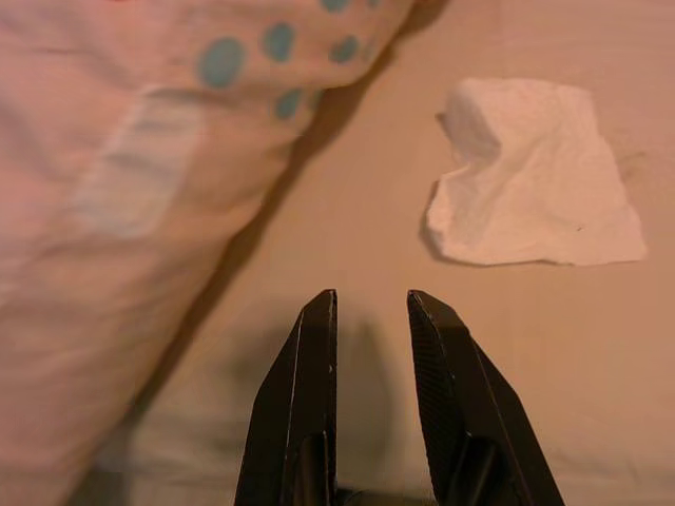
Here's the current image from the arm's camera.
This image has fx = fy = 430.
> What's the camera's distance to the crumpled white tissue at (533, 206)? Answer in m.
I'd estimate 0.211 m.
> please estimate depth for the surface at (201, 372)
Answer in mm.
190 mm.
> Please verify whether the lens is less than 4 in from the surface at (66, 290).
no
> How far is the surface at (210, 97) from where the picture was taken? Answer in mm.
It's about 138 mm away.
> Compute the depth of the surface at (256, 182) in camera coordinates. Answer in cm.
I'd say 16.3 cm.
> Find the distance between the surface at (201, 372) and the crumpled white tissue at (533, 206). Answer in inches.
6.9 in or so.
